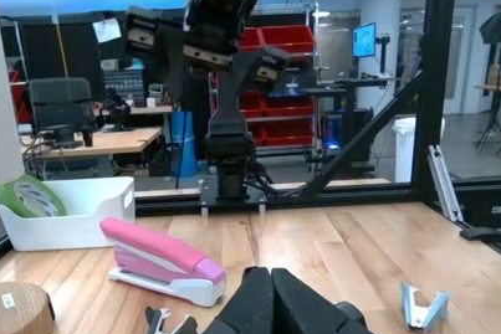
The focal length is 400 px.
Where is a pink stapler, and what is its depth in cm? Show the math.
Location: (164, 266)
Opposite edges: (152, 290), (168, 236)
Apparent size = √((168 − 152)² + (290 − 236)²) = 56 px
True size ≈ 6.7 cm
Depth = focal length × true size / apparent size = 400 × 6.7 / 56 = 47.9 cm
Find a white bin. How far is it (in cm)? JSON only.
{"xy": [29, 235], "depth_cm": 62.0}
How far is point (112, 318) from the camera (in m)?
0.443
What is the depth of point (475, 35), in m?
5.184
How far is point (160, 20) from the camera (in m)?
0.425
